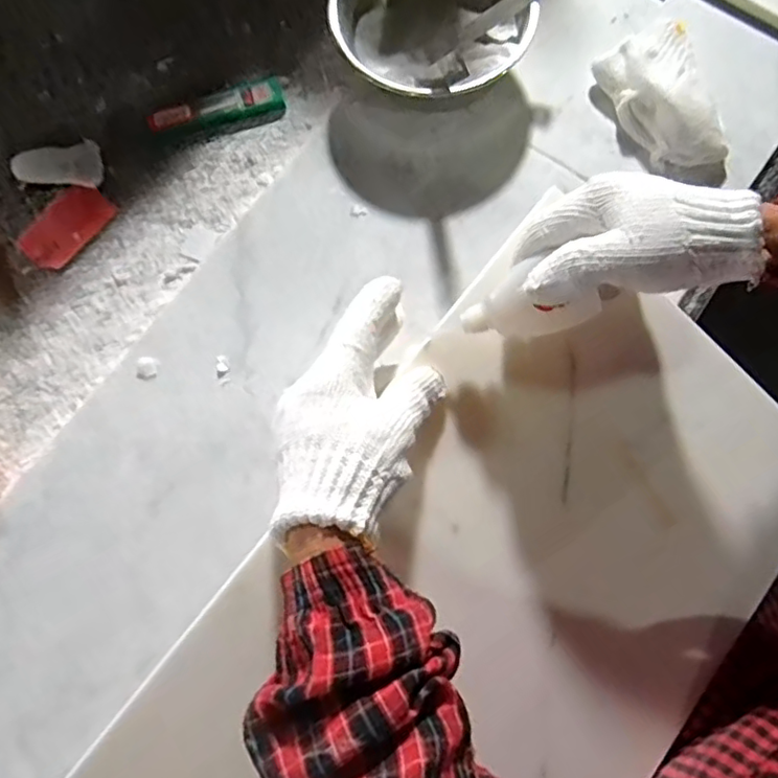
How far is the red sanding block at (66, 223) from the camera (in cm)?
48.1
